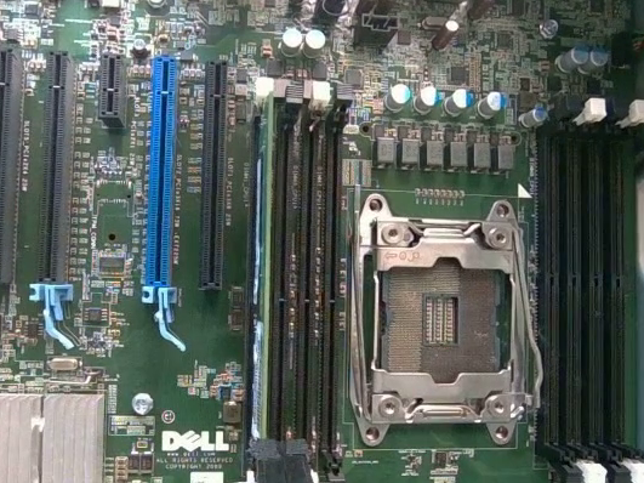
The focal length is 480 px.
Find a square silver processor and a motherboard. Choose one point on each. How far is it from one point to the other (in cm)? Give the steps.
Square silver processor: at (444, 363), depth ~ 19.9 cm
Motherboard: at (193, 222), depth ~ 19.5 cm
Difference across the image ~ 11.9 cm
Depth difference = 19.9 - 19.5 = 0.4 cm
Distance = sqrt(difference across the image**2 + depth difference**2) = sqrt(11.9**2 + 0.4**2) = 11.9 cm
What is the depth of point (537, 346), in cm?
20.3
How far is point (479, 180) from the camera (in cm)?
20.6
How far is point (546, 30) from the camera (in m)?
0.21
